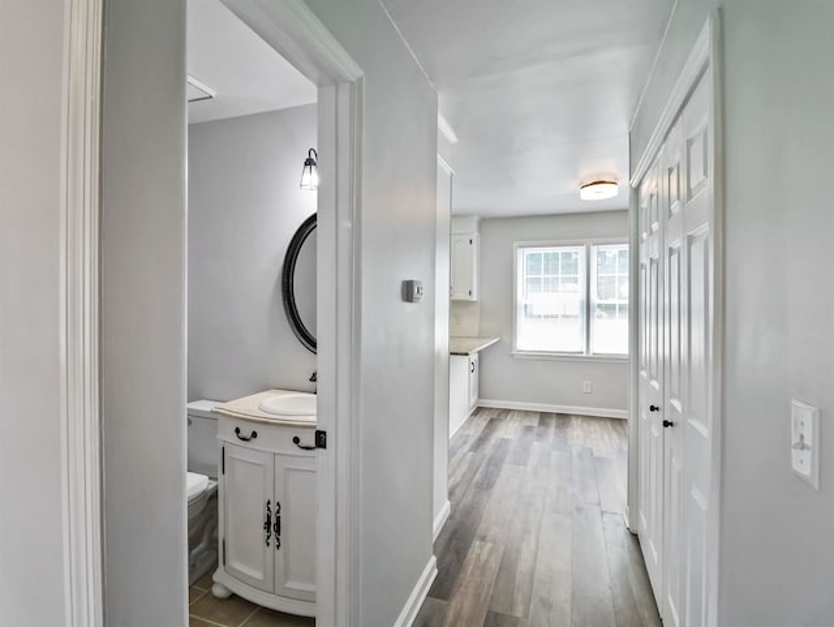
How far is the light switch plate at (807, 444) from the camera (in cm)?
67.5
